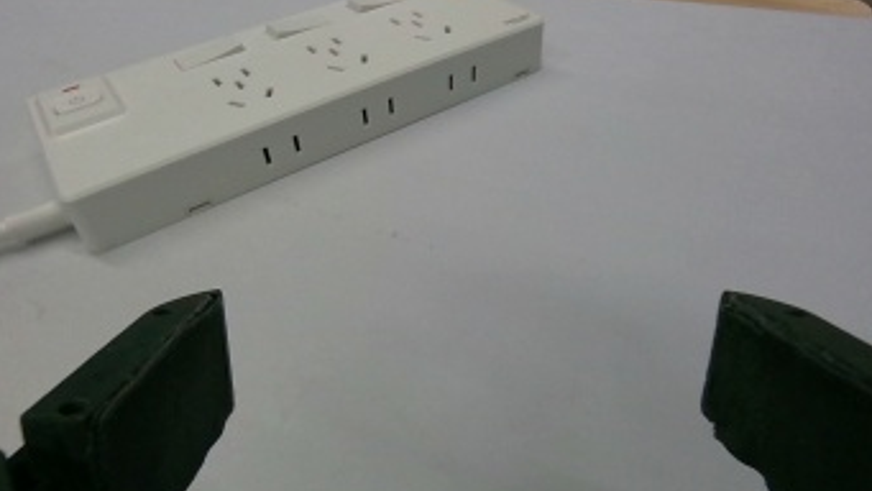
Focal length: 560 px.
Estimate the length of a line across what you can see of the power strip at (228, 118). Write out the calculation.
True size: about 21.1 cm
Endpoints: (51, 178), (539, 15)
Size in pixels = sqrt((539 - 51)^2 + (178 - 15)^2) = 515 px
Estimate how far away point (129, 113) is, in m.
0.215
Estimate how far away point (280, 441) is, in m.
0.142
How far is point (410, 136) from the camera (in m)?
0.236
